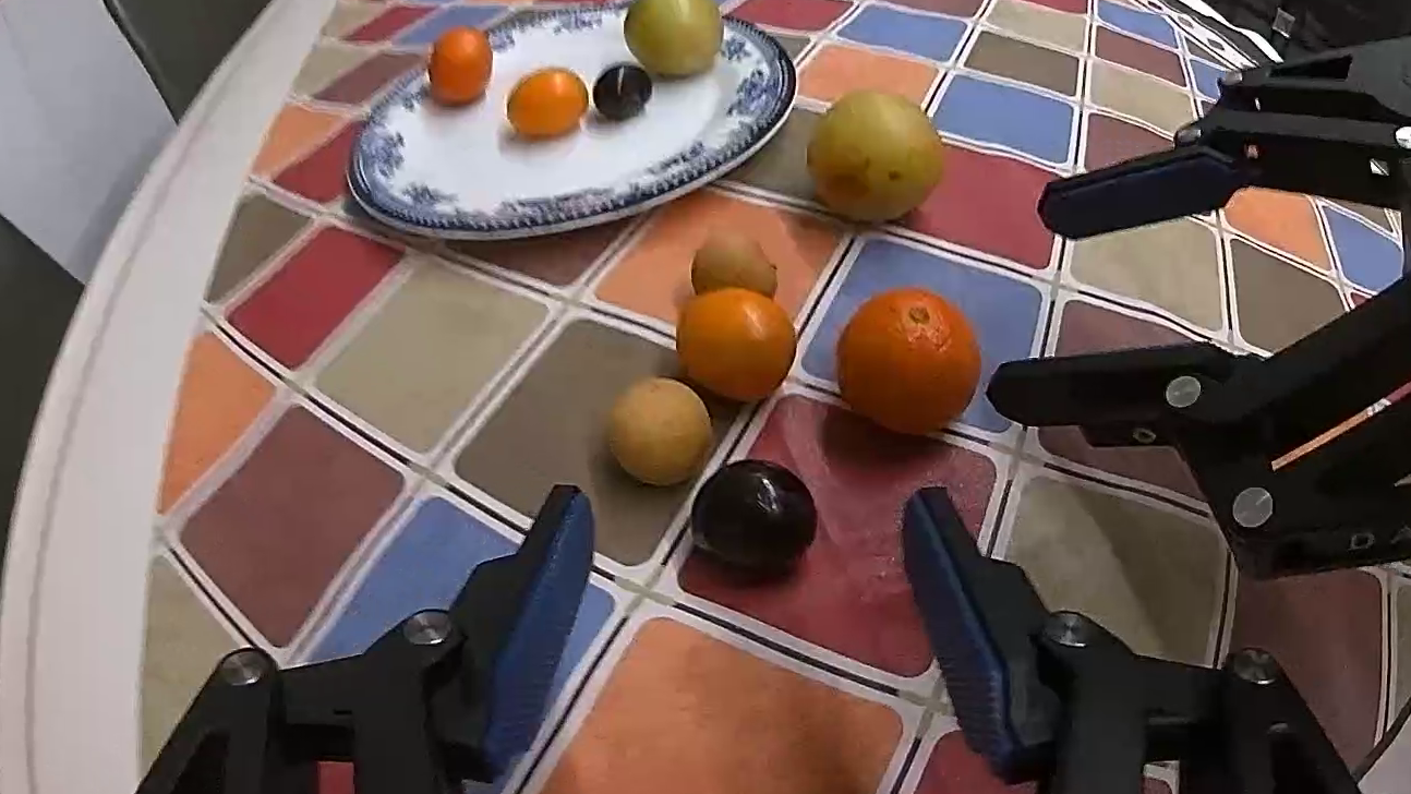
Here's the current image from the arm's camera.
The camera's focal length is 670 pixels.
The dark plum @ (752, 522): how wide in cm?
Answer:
That'd be about 2.9cm.
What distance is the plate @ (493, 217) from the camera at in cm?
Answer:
23.7cm from the camera.
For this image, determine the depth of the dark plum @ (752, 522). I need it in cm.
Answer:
Maybe 14.8cm.
